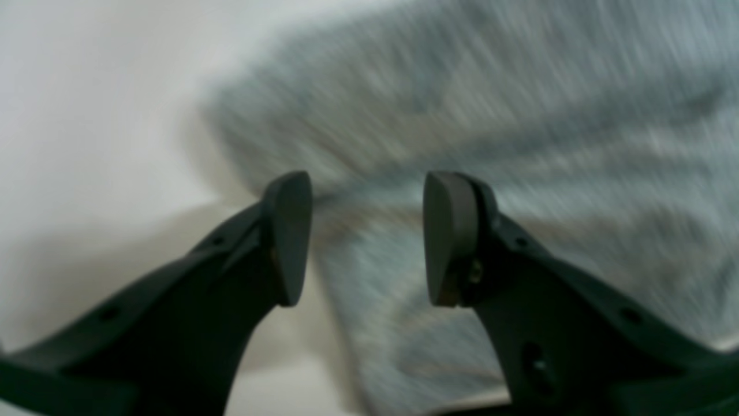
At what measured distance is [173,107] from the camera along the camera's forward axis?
0.584 ft

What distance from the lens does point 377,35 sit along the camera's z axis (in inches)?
5.92

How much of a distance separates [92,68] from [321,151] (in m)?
0.154

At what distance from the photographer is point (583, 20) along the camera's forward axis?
5.22 inches

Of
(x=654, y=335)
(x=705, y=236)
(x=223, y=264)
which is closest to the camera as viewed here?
(x=654, y=335)

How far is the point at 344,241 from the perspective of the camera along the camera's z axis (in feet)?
0.559

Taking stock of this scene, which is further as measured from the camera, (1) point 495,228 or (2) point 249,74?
(2) point 249,74

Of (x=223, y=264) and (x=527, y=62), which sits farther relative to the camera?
(x=527, y=62)

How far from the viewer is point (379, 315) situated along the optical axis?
174 millimetres

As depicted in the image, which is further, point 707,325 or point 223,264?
point 707,325

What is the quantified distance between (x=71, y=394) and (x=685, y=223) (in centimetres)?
20.3

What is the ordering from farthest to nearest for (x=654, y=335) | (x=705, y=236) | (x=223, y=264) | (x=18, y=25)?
(x=18, y=25) > (x=705, y=236) > (x=223, y=264) > (x=654, y=335)

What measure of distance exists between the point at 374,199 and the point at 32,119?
0.764 ft

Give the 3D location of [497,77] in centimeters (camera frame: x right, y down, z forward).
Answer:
(5.6, -6.2, 14.4)

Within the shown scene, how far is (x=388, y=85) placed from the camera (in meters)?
0.153

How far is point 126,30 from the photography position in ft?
0.580

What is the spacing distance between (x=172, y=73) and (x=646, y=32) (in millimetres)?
232

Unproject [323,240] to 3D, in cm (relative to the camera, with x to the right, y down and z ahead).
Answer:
(-2.8, 1.6, 17.1)

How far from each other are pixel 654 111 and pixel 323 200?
15.6 centimetres

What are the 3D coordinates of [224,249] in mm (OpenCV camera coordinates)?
(-36, 9, 75)

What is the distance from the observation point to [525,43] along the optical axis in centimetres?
13.9

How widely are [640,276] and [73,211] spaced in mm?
329

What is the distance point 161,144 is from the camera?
183 mm
